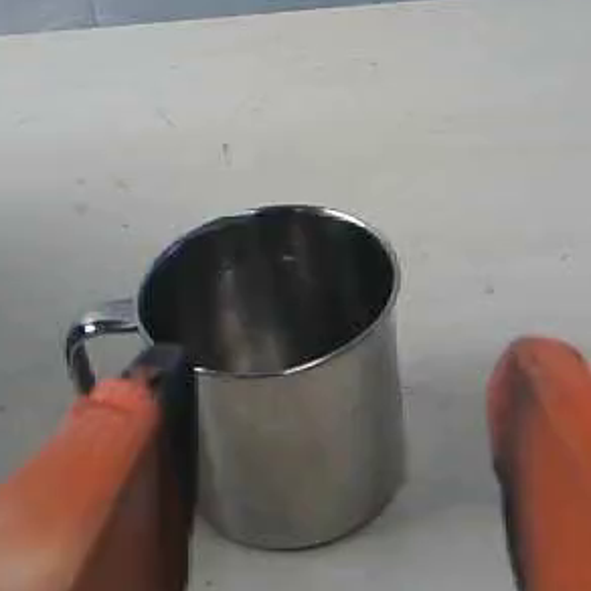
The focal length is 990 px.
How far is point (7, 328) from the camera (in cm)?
43.5
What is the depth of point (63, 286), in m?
0.455
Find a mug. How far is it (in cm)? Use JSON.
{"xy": [276, 375], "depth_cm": 28.0}
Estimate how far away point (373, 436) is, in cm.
31.7
